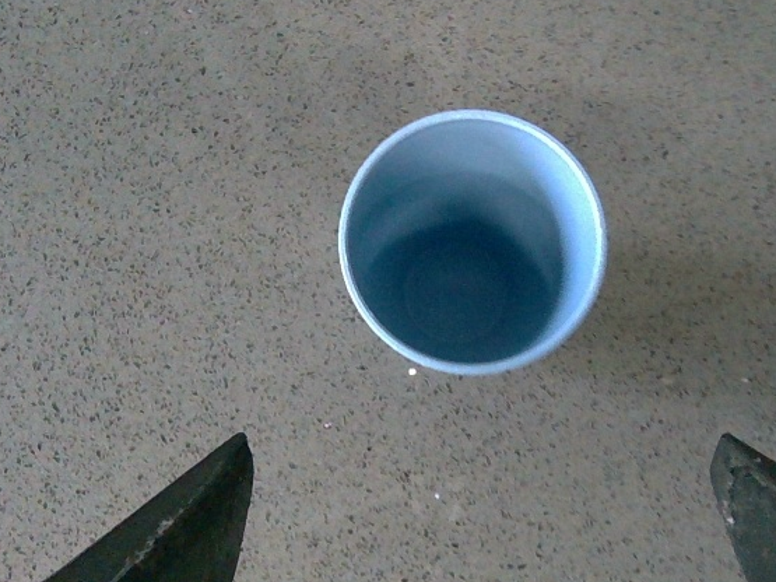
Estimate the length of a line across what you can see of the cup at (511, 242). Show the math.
Actual size ≈ 7.7 cm
Edges: (339, 242), (606, 242)
Apparent size = 606 - 339 = 267 px
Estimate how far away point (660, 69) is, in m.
0.283
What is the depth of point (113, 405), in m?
0.261
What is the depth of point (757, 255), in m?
0.271
